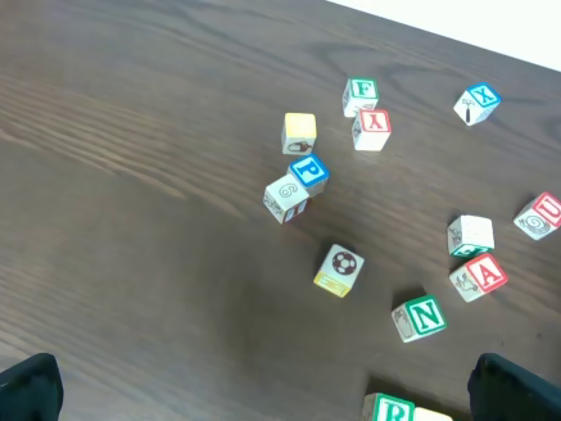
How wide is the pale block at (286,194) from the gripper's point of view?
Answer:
Maybe 3.9 cm.
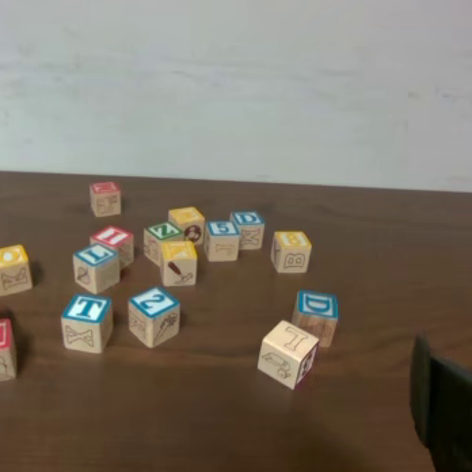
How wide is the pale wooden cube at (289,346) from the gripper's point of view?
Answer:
Maybe 3.7 cm.
